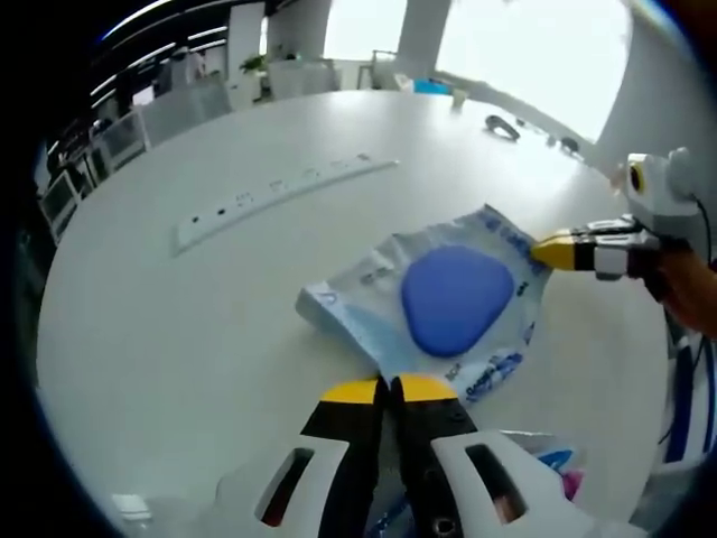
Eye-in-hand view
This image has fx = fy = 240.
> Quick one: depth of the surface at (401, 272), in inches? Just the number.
6.8
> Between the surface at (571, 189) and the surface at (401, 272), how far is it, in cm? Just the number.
57.9
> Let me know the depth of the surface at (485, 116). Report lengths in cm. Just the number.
78.2
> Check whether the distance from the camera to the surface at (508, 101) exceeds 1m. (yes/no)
Yes
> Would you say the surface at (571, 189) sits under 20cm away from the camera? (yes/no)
No
